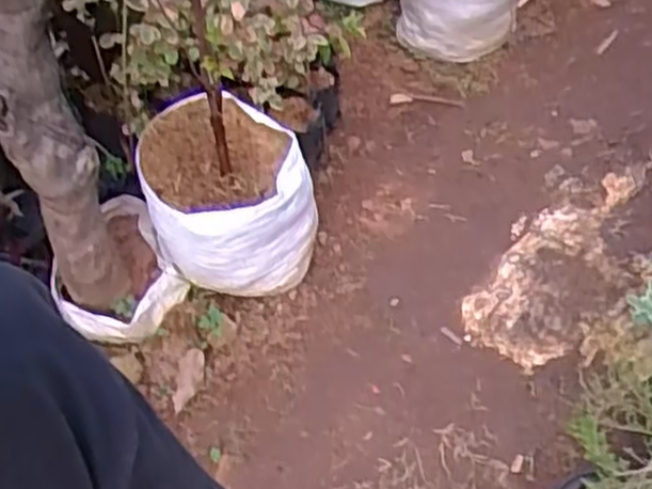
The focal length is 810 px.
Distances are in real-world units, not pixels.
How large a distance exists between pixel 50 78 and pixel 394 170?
104.3cm

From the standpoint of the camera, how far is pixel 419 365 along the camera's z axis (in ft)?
5.973

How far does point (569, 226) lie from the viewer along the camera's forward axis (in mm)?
2033

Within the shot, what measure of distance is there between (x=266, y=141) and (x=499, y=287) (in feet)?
2.133

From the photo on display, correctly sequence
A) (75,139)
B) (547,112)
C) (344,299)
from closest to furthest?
(75,139) → (344,299) → (547,112)

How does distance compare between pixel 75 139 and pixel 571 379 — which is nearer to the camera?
pixel 75 139

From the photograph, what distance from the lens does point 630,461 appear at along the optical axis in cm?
123.6

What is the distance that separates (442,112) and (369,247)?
602 mm

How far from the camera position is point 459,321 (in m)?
1.878

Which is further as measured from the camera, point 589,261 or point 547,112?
point 547,112

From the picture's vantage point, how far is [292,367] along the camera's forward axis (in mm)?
1812

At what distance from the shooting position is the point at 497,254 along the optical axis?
78.60 inches

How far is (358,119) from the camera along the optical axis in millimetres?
2442

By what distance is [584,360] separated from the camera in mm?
1768

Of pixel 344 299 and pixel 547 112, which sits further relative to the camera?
pixel 547 112

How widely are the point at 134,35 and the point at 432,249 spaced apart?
2.841ft

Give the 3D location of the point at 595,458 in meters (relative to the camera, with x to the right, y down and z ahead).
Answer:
(0.429, 0.340, 1.263)

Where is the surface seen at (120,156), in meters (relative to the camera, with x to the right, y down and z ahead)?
(-0.510, -0.218, 2.035)

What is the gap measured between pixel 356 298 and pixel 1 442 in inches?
66.39

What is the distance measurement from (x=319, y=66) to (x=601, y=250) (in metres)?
0.909

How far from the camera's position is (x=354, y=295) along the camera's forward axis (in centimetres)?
194.3

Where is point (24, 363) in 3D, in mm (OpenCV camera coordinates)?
(-96, 38, 264)

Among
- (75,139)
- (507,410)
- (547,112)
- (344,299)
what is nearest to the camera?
(75,139)
